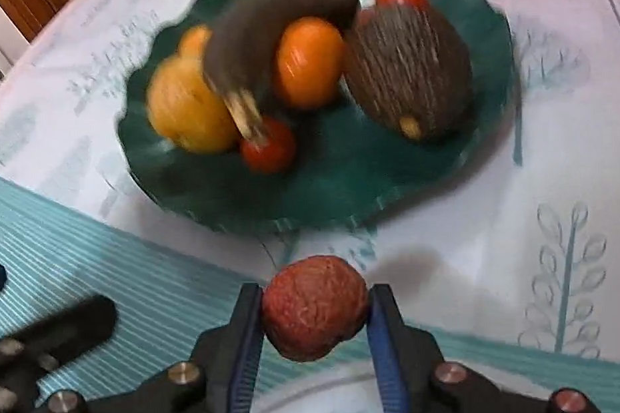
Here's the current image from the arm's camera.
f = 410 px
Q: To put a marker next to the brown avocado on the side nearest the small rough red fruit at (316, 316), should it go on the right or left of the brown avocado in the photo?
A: Left
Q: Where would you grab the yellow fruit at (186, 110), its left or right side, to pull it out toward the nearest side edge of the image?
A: Left
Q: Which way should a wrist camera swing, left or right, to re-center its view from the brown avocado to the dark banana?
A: Left
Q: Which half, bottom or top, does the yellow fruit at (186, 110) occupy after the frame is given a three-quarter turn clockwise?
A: Bottom
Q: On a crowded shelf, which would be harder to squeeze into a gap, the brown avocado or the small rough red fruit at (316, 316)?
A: The brown avocado
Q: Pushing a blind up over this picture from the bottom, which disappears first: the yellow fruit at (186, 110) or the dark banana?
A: The yellow fruit
